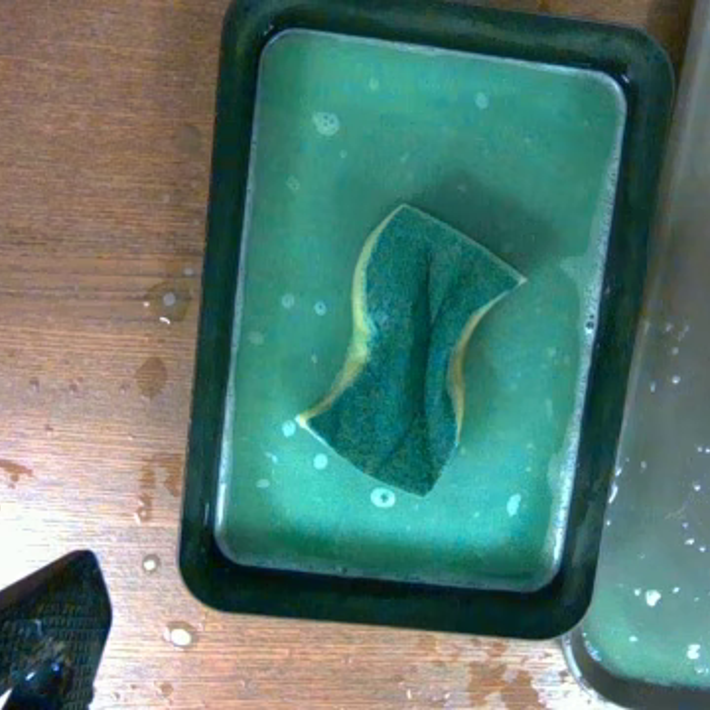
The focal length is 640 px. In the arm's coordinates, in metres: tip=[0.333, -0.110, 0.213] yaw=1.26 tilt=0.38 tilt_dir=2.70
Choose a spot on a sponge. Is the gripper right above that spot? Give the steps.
Sponge: pixel (432, 279)
Where the gripper would land: (404, 395)
Gap right in the picture ≈ 0.012 m
Gap up in the picture ≈ 0.052 m
Picture right, in the arm's axes = (cos(yaw), sin(yaw)) = (cos(1.26), sin(1.26)) = (0.306, 0.952)
Picture up, in the arm's axes = (-sin(yaw), cos(yaw)) = (-0.952, 0.306)
Move = gap right * picture right + gap up * picture up = 0.012 * (0.306, 0.952) + 0.052 * (-0.952, 0.306) = (-0.046, 0.027) m
New position = tip + move = (0.333, -0.110) + (-0.046, 0.027) = (0.287, -0.083) m
Length of the move = sqrt((-0.046)^2 + 0.027^2) = 0.053 m
Lined up (within 0.02 m)? 0.053 >= 0.02, so no
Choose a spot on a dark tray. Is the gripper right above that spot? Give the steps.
Dark tray: pixel (462, 602)
Where the gripper would land: (404, 395)
Gap right in the picture ≈ 0.030 m
Gap up in the picture ≈ -0.108 m
Picture right, in the arm's axes = (cos(yaw), sin(yaw)) = (cos(1.26), sin(1.26)) = (0.306, 0.952)
Picture up, in the arm's axes = (-sin(yaw), cos(yaw)) = (-0.952, 0.306)
Move = gap right * picture right + gap up * picture up = 0.030 * (0.306, 0.952) + (-0.108) * (-0.952, 0.306) = (0.112, -0.004) m
New position = tip + move = (0.333, -0.110) + (0.112, -0.004) = (0.445, -0.114) m
Length of the move = sqrt(0.112^2 + (-0.004)^2) = 0.112 m
Lined up (within 0.02 m)? 0.112 >= 0.02, so no
